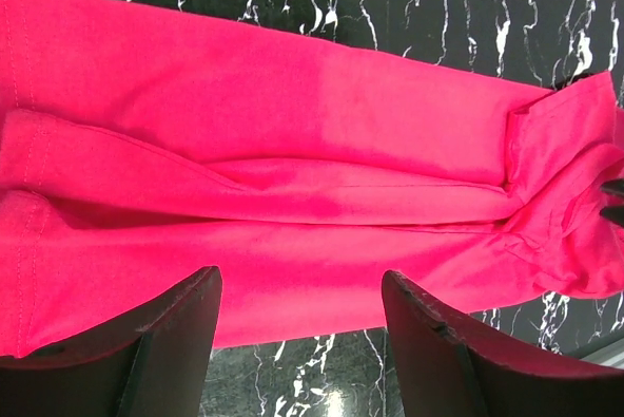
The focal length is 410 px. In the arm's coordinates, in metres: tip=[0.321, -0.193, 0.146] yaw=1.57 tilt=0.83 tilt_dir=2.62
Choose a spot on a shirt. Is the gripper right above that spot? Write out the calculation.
Shirt: at (284, 178)
Spot straight below the gripper: (207, 224)
Offset right in the picture ≈ 0.049 m
Offset up in the picture ≈ 0.028 m
Picture right, in the arm's axes = (cos(yaw), sin(yaw)) = (cos(1.57), sin(1.57)) = (0.001, 1.000)
Picture up, in the arm's axes = (-sin(yaw), cos(yaw)) = (-1.000, 0.001)
Move = offset right × picture right + offset up × picture up = 0.049 × (0.001, 1.000) + 0.028 × (-1.000, 0.001) = (-0.028, 0.049) m
Target = tip + move = (0.321, -0.193) + (-0.028, 0.049) = (0.293, -0.144) m
Distance to move = √((-0.028)² + 0.049²) = 0.056 m
Lined up (within 0.02 m)? 0.056 ≥ 0.02, so no
